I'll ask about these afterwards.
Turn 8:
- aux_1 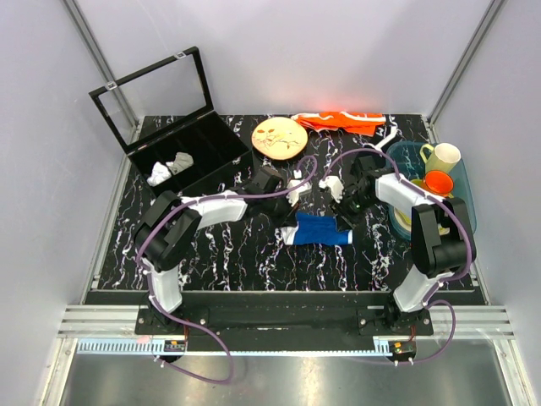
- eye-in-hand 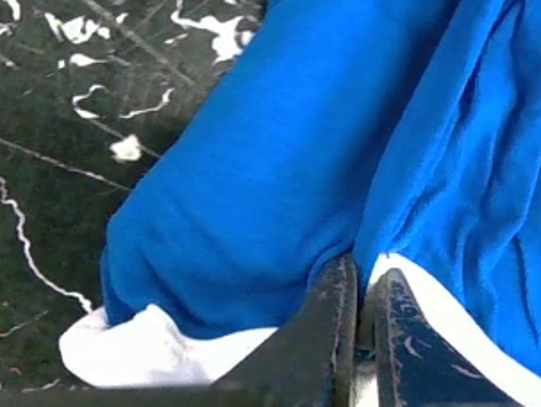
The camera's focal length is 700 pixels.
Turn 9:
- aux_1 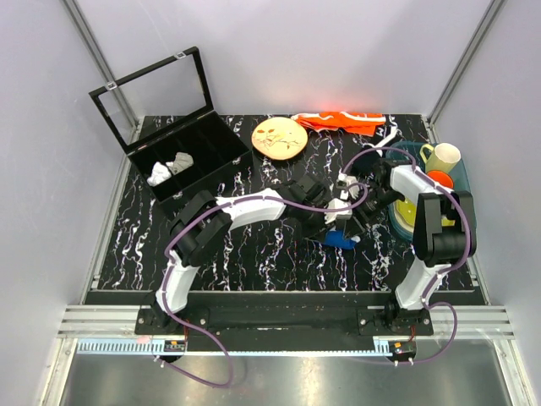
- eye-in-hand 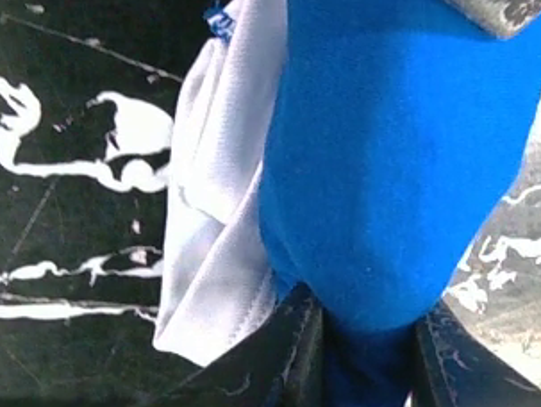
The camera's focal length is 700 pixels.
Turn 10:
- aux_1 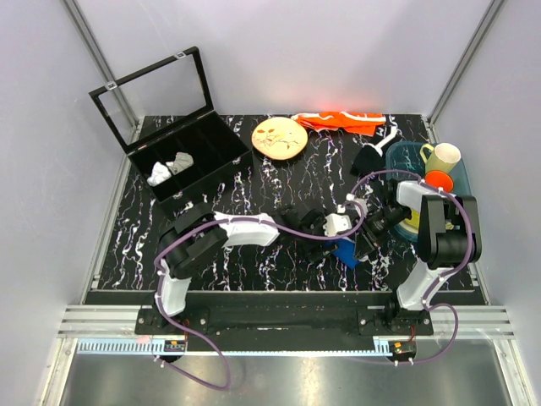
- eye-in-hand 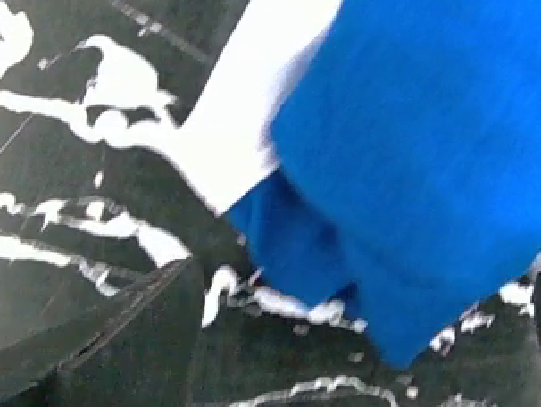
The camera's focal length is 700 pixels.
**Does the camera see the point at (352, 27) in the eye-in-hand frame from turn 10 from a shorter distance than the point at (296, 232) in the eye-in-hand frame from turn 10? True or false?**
True

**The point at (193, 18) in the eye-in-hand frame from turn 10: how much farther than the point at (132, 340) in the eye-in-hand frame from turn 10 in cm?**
5.0cm, approximately.

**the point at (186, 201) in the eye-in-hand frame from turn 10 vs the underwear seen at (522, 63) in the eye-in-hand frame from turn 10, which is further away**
My answer is the point at (186, 201) in the eye-in-hand frame from turn 10.

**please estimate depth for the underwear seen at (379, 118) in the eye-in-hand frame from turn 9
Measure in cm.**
I'd say 10.4cm.

